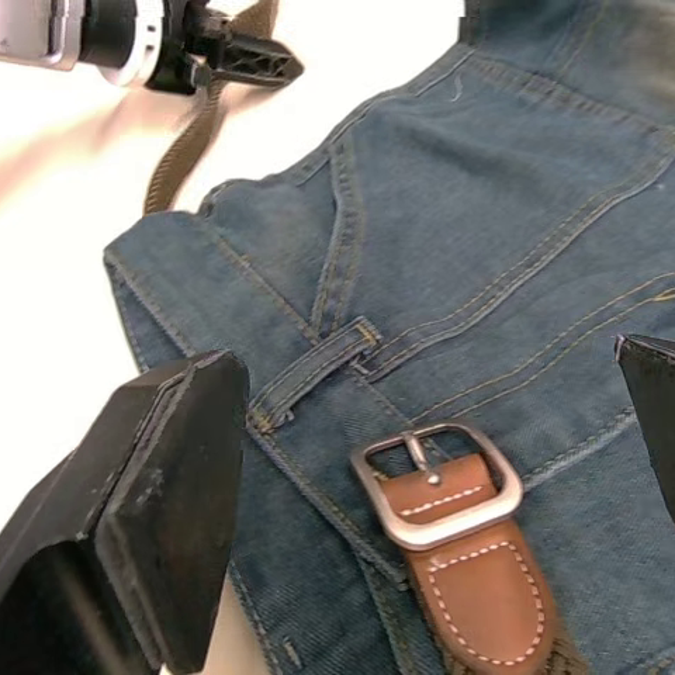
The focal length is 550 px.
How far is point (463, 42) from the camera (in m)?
0.345
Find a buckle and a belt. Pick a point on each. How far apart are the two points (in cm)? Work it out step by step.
Buckle: pixel (415, 537), depth ≈ 14.4 cm
Belt: pixel (481, 589), depth ≈ 14.0 cm
Offset across the image ≈ 2.1 cm
Depth offset = 14.4 − 14.0 = 0.4 cm
Total distance = √(offset across the image² + depth offset²) = √(2.1² + 0.4²) = 2.1 cm
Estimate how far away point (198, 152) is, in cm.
33.0
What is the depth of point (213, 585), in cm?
7.4
